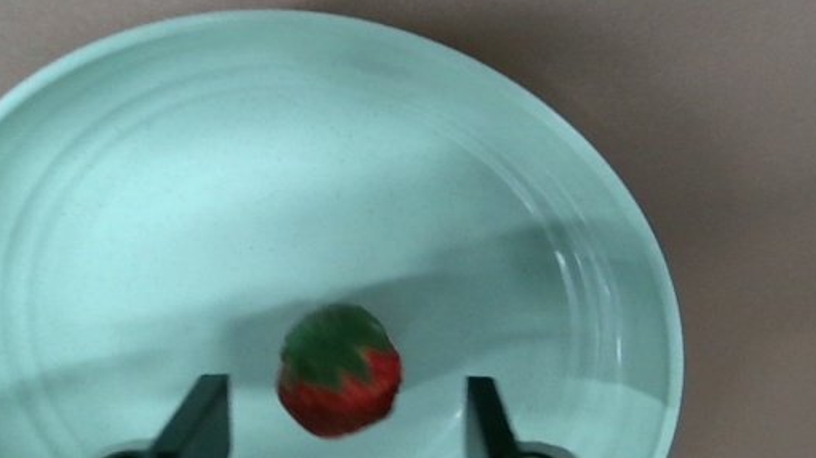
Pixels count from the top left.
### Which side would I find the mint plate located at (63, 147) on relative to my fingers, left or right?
left

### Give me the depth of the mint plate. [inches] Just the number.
6

